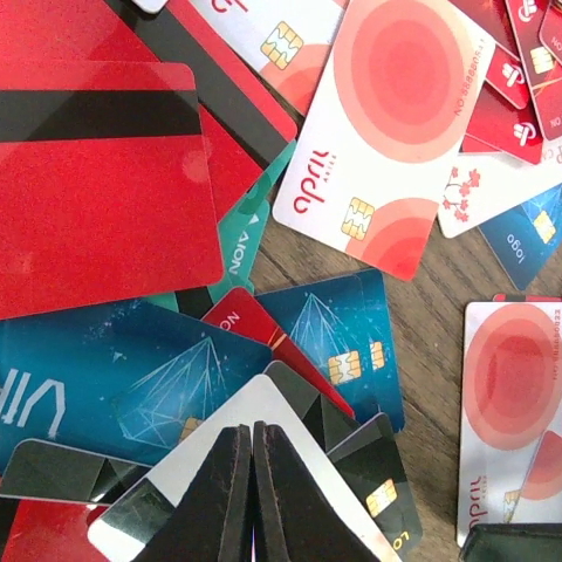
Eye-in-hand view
### Robot, how far are your fingertips from the red VIP card at pixel column 27, row 198, in centimetres? Roughly is fine. Don't use digits.
seven centimetres

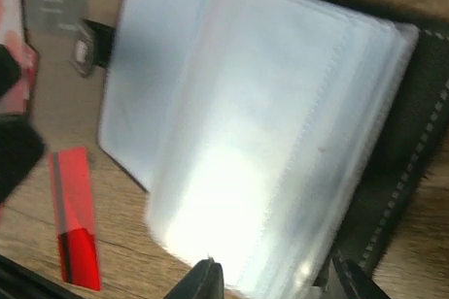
### Robot, how far are your fingertips from the red credit card at pixel column 71, row 187, in centimetres? Roughly is fine. Don't use digits.
nineteen centimetres

